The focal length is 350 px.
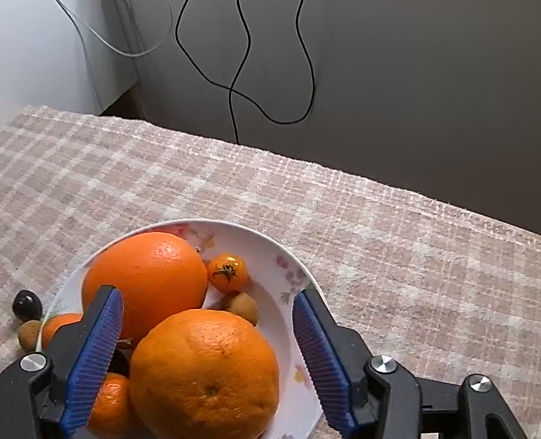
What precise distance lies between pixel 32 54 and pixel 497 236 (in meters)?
0.645

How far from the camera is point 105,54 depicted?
22.31 inches

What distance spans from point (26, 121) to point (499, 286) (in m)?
0.569

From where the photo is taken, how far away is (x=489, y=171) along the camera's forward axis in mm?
514

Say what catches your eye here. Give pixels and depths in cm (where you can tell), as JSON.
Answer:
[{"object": "small tan fruit", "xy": [29, 334], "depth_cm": 19.0}, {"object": "dark plum-like fruit", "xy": [28, 302], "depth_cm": 21.2}, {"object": "small orange tomato", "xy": [227, 273], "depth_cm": 19.4}, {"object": "brown kiwi-like fruit", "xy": [241, 305]}]

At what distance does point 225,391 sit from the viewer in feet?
0.447

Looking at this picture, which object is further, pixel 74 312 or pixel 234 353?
pixel 74 312

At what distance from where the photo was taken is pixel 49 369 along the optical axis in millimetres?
65

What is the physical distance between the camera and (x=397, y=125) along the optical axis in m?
0.535

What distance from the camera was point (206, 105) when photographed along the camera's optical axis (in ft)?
2.119

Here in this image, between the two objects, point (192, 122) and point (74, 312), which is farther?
point (192, 122)

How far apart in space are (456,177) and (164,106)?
1.929ft

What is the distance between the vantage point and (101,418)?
0.139 metres

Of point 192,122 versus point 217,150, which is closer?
point 217,150

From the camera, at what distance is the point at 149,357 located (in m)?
0.141

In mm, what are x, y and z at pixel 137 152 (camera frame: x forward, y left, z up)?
(330, 131, 67)

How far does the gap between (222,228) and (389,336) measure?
0.131m

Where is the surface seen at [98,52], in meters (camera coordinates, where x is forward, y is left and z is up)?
(0.550, 0.310, 0.315)
